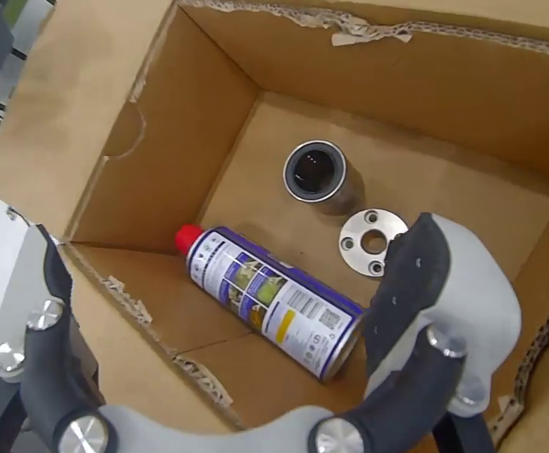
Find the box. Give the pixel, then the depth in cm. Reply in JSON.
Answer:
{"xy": [425, 82], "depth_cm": 21.5}

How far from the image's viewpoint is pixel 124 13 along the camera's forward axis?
0.256m

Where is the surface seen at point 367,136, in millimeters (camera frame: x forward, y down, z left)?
(328, -84, -86)

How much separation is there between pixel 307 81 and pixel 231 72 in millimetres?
85

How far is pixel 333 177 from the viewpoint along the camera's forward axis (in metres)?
0.267

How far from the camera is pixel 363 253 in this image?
29.1cm

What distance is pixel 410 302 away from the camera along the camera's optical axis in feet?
0.276

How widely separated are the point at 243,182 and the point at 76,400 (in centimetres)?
32.8

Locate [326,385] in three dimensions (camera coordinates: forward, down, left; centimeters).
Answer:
(27.1, 12.3, -3.9)

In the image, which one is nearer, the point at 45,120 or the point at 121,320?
the point at 121,320

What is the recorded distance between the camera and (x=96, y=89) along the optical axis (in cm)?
26.2

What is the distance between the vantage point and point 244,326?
301 mm

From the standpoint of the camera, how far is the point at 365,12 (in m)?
0.180

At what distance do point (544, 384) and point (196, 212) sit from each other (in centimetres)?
33.0

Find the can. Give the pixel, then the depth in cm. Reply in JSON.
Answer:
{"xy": [275, 303], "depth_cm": 27.4}

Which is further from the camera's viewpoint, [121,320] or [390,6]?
[121,320]

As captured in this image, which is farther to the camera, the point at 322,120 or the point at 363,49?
the point at 322,120

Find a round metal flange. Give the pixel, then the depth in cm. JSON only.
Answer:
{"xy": [372, 239], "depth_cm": 30.3}

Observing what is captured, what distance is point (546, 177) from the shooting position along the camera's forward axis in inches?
10.36

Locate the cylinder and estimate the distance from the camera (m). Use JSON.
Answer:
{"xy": [316, 179], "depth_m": 0.279}

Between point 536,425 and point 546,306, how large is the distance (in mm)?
62
